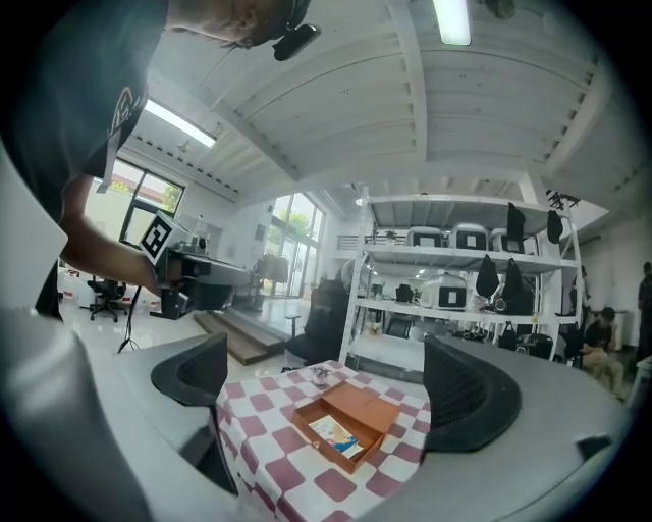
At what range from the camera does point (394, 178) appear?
1762 mm

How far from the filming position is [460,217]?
1.111 m

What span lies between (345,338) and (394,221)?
124.9 cm

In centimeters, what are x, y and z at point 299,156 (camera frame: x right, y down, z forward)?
(-39.0, -158.4, 204.6)

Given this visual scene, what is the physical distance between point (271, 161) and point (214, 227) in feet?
5.824

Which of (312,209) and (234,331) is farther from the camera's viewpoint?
(312,209)

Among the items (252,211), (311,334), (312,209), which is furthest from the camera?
(312,209)

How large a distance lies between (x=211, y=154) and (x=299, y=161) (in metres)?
1.544

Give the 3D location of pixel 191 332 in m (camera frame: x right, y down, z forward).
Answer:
(-1.998, 1.068, 1.743)

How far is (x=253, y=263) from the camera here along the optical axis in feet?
12.183

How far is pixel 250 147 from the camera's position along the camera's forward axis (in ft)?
6.091

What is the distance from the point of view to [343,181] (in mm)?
2099

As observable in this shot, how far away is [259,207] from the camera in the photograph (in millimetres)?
3877

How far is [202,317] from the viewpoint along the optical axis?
7.302 feet

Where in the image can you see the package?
(335, 435)

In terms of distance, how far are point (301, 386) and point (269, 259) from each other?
3.983 metres

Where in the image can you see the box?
(350, 414)

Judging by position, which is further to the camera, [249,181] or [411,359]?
[249,181]

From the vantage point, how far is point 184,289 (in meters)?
0.193
